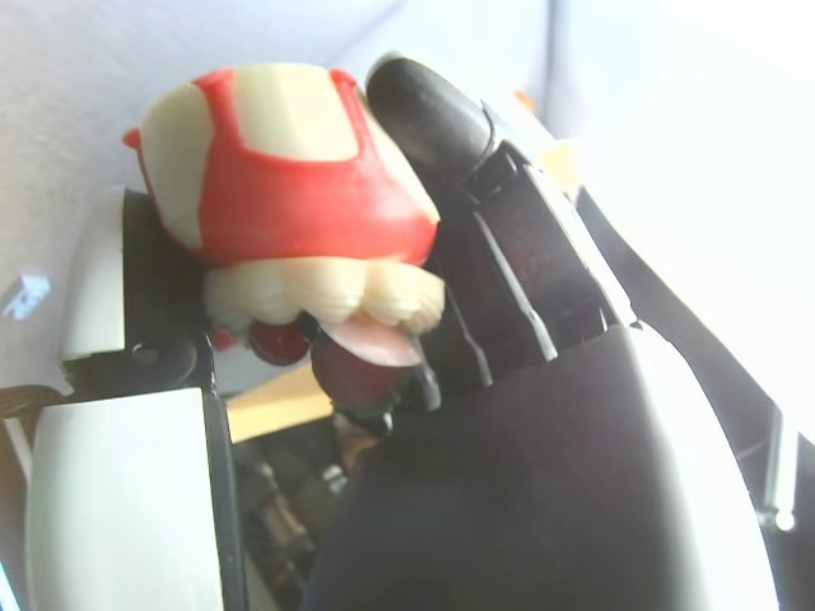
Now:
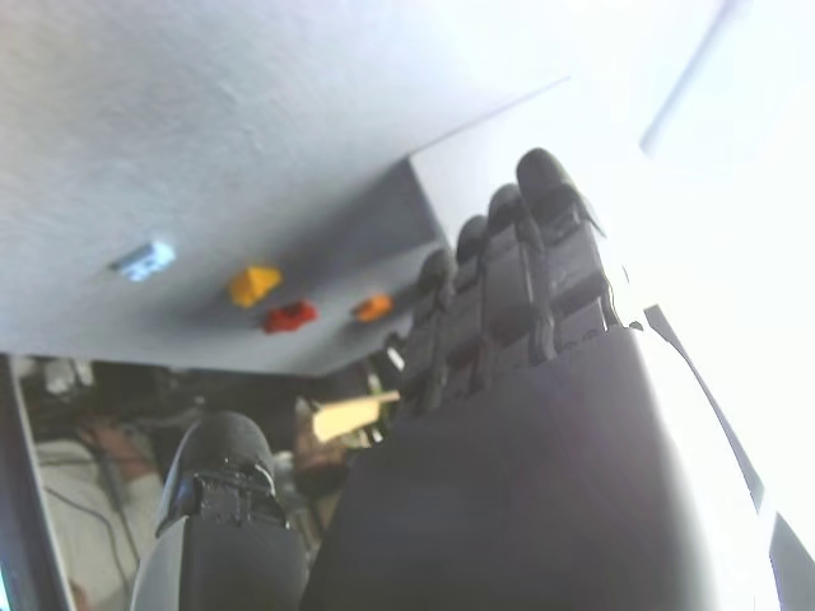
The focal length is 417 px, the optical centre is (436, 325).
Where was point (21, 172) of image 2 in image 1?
out of view
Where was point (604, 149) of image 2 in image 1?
[446, 71]
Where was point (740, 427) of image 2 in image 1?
[739, 349]
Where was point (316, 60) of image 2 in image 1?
[67, 51]
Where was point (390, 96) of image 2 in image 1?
[183, 70]
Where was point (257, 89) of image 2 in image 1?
[24, 96]
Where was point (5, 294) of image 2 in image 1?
out of view
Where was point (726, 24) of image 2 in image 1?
out of view
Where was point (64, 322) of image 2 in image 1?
out of view
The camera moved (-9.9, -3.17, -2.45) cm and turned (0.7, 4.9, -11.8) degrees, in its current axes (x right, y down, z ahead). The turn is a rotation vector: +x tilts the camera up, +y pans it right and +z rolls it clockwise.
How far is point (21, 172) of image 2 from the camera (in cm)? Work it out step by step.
In image 1: out of view, so can't triangulate
Depth by eye ~ 18.6 cm
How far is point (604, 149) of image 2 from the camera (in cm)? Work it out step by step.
In image 1: (446, 71)
Lens distortion: small
Without the rotation = (446, 71) rotated by (-0.7, -4.9, 11.8) degrees = (461, 82)
Parallax in x = 461 - 604 = -143 px
Pixels from centre = 461 - 436 = 25 px
Depth = (focal length * move right - pixels from centre * move ahead) / parallax = (417 * (-9.9) - 25 * (-2.45)) / (-143) = (-4128.3 - (-61.25)) / (-143) = -4067.05 / (-143) = 28.4 cm
